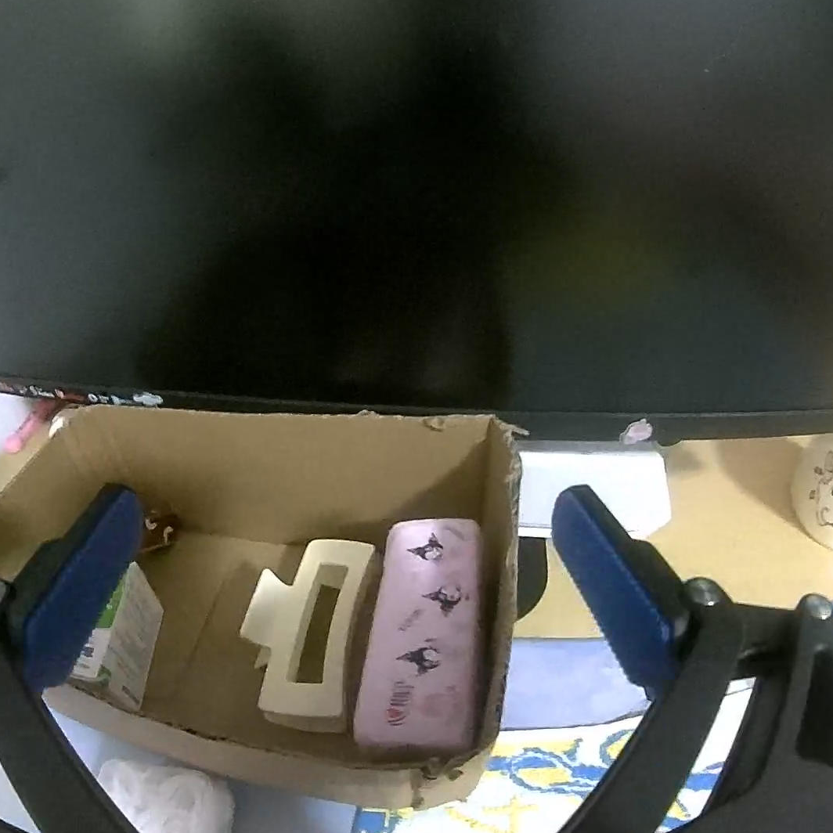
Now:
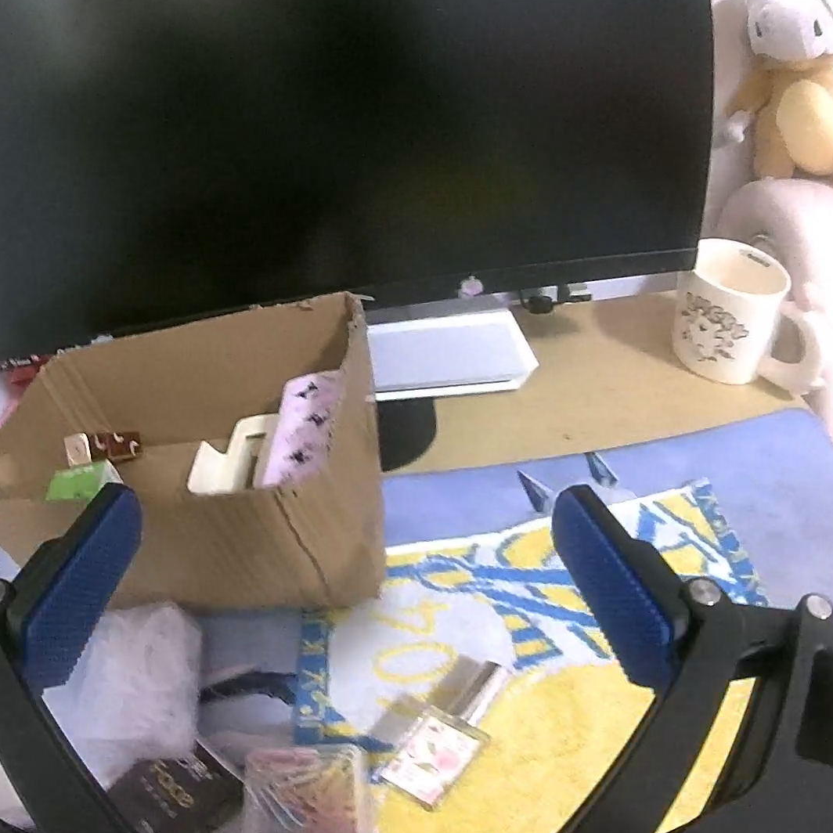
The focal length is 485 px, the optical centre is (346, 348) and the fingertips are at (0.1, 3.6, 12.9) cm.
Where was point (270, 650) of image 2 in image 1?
out of view
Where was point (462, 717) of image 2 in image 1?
out of view
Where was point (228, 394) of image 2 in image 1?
[307, 501]
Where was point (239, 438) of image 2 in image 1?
[311, 565]
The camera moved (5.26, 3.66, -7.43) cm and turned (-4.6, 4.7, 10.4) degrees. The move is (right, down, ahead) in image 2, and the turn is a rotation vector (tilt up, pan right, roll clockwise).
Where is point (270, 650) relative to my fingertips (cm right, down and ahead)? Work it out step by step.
Match in image 1: out of view, so can't triangulate
Depth by eye ≈ 21.6 cm
Right of the camera ≈ -4.0 cm
Down from the camera ≈ 15.8 cm
Offset = (right, down, depth) − fingertips = (-4.0, 15.8, 21.6) − (0.1, 3.6, 12.9) = (-4.1, 12.2, 8.7) cm
Between the fingers? no
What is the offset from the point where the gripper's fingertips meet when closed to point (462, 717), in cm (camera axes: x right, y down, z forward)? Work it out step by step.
Match in image 1: out of view, so can't triangulate
Depth by eye ≈ 15.6 cm
Right of the camera ≈ 4.9 cm
Down from the camera ≈ 15.6 cm
Offset = (right, down, depth) − fingertips = (4.9, 15.6, 15.6) − (0.1, 3.6, 12.9) = (4.8, 12.0, 2.7) cm
Between the fingers? no
